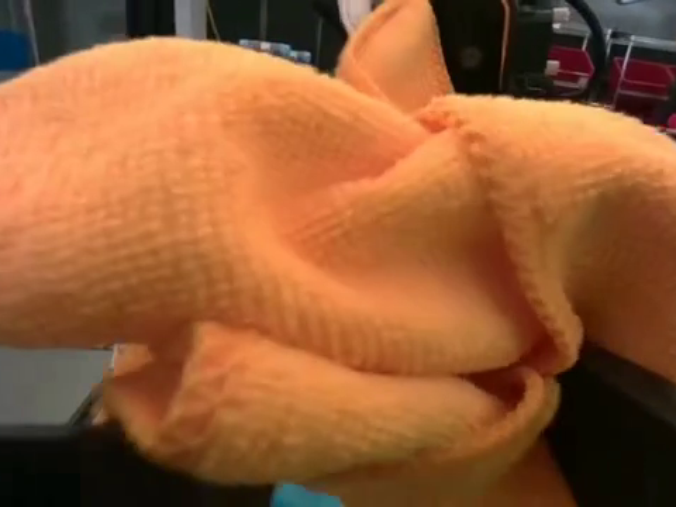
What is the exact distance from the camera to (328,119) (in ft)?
0.213

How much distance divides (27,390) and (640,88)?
4.485 meters

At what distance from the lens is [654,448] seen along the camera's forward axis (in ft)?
0.197

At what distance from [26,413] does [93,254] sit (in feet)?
1.541

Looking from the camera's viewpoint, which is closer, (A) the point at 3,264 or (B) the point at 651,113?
(A) the point at 3,264

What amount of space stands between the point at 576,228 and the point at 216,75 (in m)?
0.057

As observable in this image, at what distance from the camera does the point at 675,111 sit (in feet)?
11.247

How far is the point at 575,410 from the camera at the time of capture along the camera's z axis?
79 millimetres

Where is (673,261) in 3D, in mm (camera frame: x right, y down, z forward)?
(55, 1, 70)

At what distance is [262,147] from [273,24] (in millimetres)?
3916

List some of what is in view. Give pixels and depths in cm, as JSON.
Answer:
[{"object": "bunched wad", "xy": [345, 368], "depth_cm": 5.9}]

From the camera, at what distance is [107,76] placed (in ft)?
0.216

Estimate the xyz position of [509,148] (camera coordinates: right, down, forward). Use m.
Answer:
(0.024, -0.015, 0.063)

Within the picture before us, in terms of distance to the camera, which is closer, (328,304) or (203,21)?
(328,304)

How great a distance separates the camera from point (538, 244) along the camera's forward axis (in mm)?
65

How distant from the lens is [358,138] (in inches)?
2.62

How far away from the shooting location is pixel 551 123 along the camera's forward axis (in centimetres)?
6.6

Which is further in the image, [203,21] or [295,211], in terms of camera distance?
[203,21]
